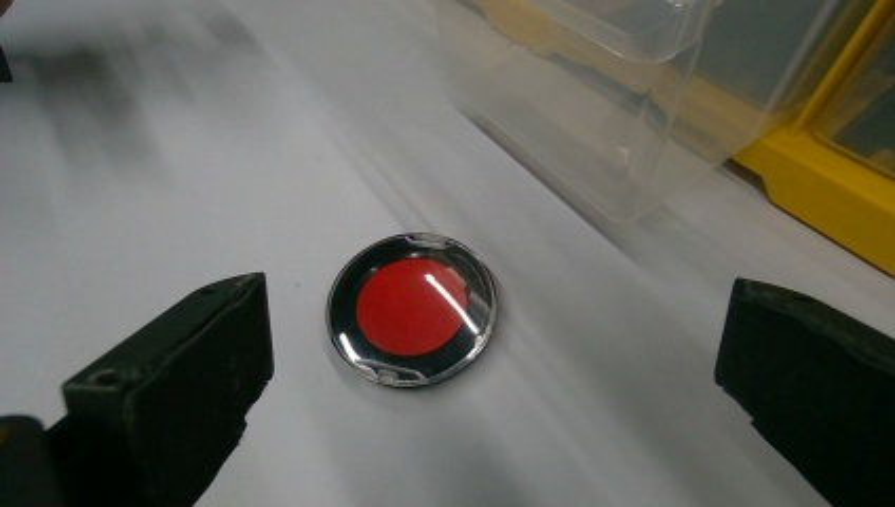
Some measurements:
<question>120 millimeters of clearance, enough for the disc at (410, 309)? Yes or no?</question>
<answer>Yes</answer>
